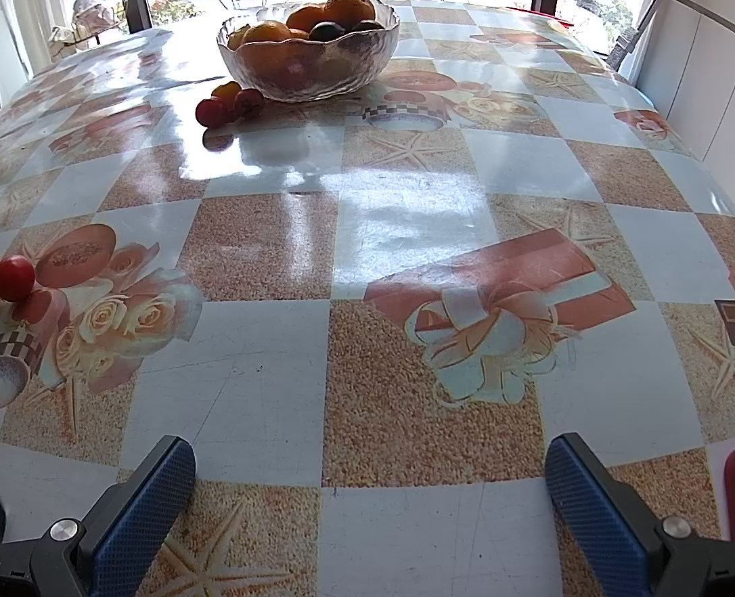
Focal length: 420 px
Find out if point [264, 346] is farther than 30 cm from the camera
no
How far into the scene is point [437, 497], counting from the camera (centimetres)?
around 10.4 cm
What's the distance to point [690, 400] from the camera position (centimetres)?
around 11.6 cm
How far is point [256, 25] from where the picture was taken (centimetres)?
around 21.3 cm
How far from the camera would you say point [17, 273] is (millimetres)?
around 143 mm
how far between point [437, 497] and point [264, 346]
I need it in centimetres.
around 7.3 cm
